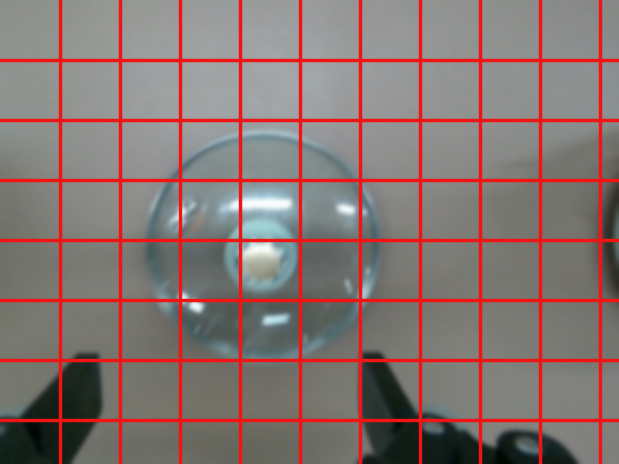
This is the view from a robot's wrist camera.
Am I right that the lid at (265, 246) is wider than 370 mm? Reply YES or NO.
NO.
